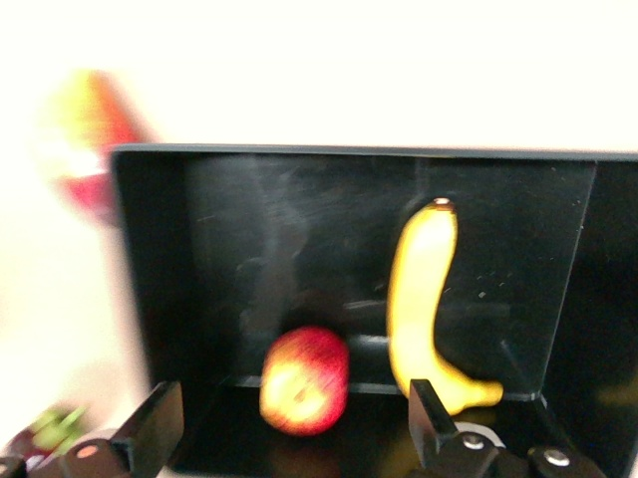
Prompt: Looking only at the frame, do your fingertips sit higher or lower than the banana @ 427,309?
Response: lower

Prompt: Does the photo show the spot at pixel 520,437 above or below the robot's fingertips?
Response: below

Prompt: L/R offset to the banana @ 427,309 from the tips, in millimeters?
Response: right 89 millimeters

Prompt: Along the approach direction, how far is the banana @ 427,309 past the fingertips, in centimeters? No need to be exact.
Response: 13 centimeters

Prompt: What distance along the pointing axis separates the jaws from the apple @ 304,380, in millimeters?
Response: 120 millimeters

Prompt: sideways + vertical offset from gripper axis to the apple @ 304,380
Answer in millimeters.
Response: left 3 millimeters and down 52 millimeters

